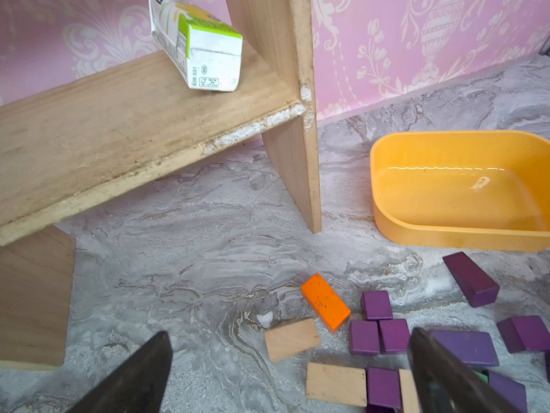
(1) Does the camera see the spot at (x=420, y=139) from a shorter distance than the spot at (x=201, y=404)?
Solution: No
(2) Need depth of the spot at (x=449, y=111) from the camera. Give it in millimeters. Just the number.
Solution: 461
(3) From where this photo was taken, how far away is the spot at (x=135, y=19)? Give it in millimeters. Just the number.
Solution: 352
(4) How far do you reckon the spot at (x=267, y=367) is from the spot at (x=201, y=404)? Give it in millimeters. Just the number.
Solution: 81
(5) Is the spot at (x=519, y=159) or is the spot at (x=200, y=406) the farther one from the camera?
Solution: spot at (x=519, y=159)
(6) What's the camera's distance to the spot at (x=267, y=367)? Give it in millimeters. Just the number.
Solution: 289
(7) Can you estimate how far the spot at (x=420, y=139) is from the spot at (x=519, y=159)? Give it in millimeters. Just the number.
Solution: 146
